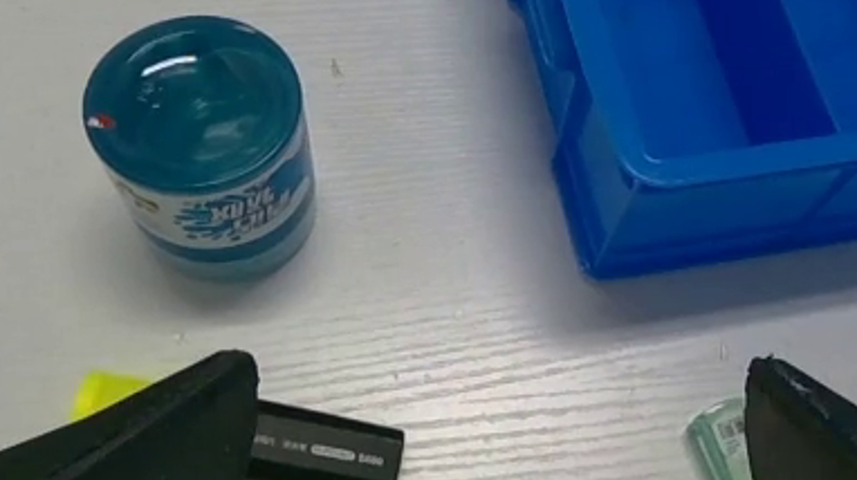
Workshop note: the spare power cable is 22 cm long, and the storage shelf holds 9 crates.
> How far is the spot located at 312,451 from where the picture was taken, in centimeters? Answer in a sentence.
Relative to the camera, the spot located at 312,451 sits at a depth of 28.4 cm.
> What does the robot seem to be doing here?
Possibly sorting tabletop items
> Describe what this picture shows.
Two dark gripper fingers reach over a pale tabletop holding a teal container with a label, a blue plastic bin, a black box-like item, and partly hidden yellow and green things.
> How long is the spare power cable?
22 cm
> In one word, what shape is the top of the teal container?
Round
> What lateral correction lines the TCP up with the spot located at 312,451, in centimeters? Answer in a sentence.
The arm's lateral step to align the jaws with the spot located at 312,451 is 6.4 cm to the left.
